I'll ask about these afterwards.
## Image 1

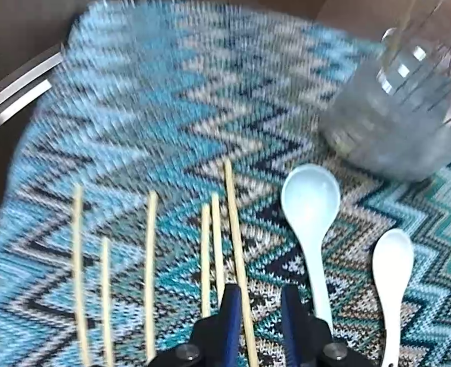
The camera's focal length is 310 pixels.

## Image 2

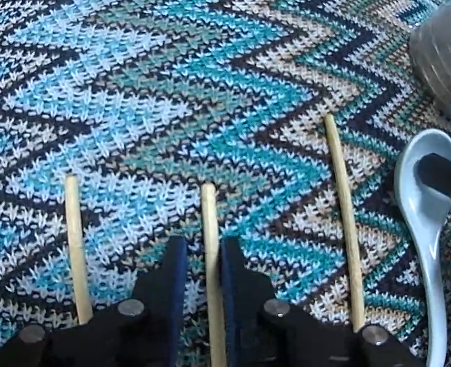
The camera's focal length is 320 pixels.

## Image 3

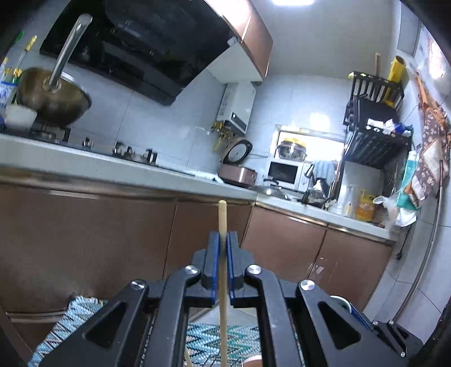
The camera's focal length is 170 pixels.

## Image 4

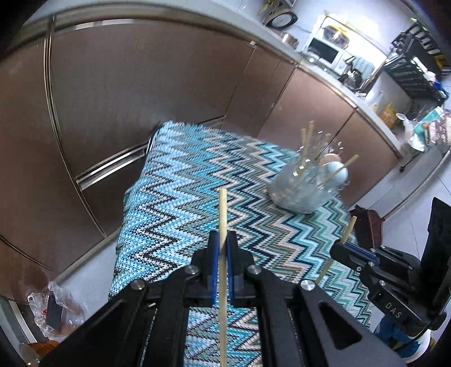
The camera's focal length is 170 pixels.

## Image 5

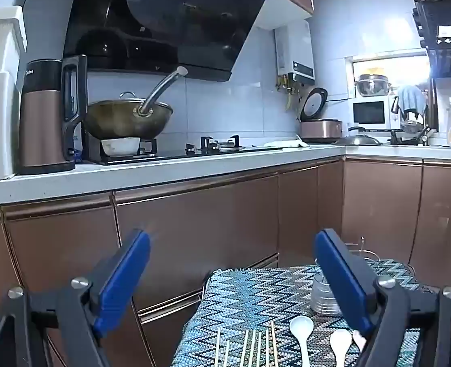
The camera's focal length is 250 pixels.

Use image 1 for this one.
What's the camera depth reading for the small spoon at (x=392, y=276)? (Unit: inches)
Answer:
I'd say 8.6 in.
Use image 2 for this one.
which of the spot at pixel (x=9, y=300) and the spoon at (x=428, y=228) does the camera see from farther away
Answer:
The spoon at (x=428, y=228).
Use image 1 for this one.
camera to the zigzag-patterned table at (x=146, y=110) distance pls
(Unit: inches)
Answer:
10.0 in, roughly.
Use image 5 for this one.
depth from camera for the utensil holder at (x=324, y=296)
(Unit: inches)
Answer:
Looks like 18.4 in.
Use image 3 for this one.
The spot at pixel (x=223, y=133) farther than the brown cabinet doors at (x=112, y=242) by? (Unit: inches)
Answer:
44.1 in farther.
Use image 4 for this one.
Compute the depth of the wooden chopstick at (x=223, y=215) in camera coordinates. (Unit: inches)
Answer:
Maybe 4.9 in.
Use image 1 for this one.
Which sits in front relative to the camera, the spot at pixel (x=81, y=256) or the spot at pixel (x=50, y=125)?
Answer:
The spot at pixel (x=81, y=256) is closer to the camera.
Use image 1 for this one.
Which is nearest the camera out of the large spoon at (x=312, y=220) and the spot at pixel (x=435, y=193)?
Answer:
The large spoon at (x=312, y=220) sits closer.
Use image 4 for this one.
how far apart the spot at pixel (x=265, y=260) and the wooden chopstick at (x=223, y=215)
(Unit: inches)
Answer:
Around 8.1 in, point to point.
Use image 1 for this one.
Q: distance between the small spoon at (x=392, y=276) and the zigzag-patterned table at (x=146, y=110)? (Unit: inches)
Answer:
They're about 9.8 in apart.
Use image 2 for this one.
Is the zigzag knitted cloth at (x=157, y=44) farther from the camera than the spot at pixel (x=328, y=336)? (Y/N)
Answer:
Y
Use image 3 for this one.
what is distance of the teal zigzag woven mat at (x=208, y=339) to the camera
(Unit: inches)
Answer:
Looks like 11.1 in.
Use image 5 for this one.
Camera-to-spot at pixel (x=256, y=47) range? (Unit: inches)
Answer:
The depth is 59.4 in.
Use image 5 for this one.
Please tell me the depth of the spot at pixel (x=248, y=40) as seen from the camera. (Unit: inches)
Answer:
I'd estimate 57.5 in.
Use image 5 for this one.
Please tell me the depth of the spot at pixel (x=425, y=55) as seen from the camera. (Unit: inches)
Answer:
It's about 45.2 in away.
